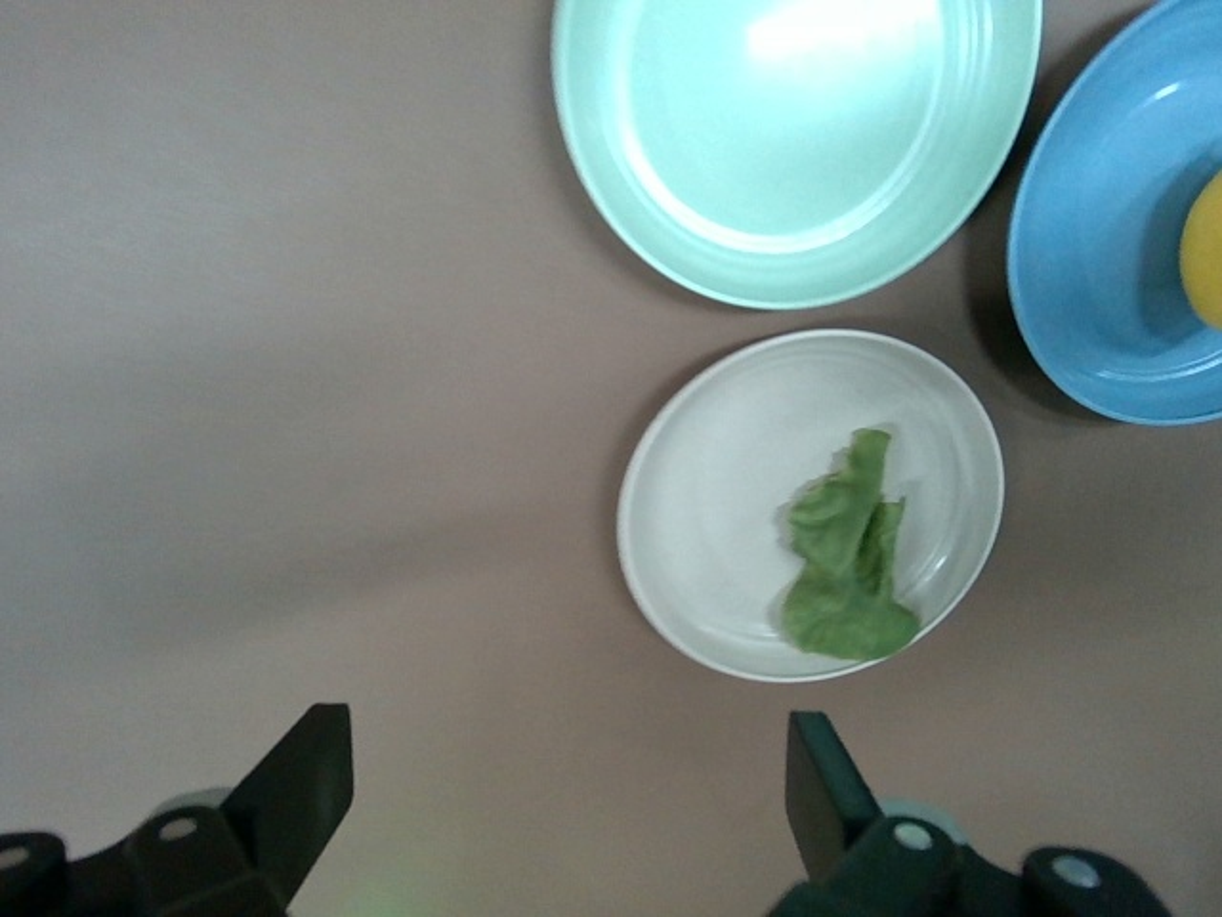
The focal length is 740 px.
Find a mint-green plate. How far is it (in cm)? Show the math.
Location: (783, 151)
Edge pixels: (569, 154), (1007, 154)
Apparent size = 1007 - 569 = 438 px
True size ≈ 18.6 cm
Depth = focal length · true size / apparent size = 740 · 18.6 / 438 = 31.4 cm
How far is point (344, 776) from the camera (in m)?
0.15
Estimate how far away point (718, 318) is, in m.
0.36
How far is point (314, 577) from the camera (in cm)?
40.2
